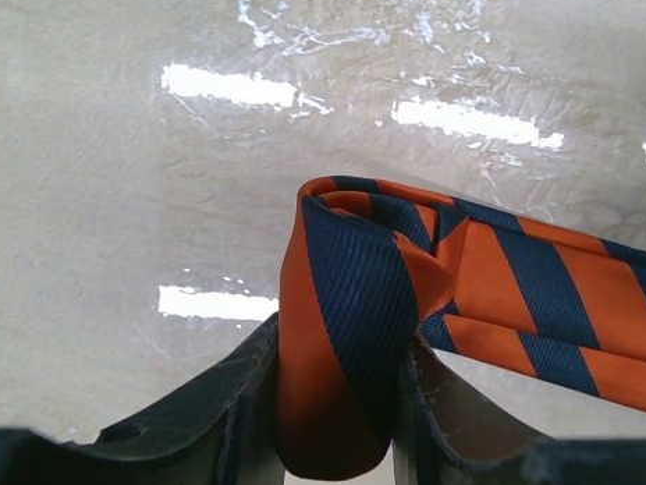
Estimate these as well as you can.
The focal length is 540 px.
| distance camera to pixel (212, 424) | 0.081 m. |
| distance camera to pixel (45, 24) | 0.201 m. |
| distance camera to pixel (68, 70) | 0.203 m. |
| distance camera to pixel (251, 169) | 0.204 m. |
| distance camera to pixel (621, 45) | 0.187 m. |
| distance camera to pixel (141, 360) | 0.219 m. |
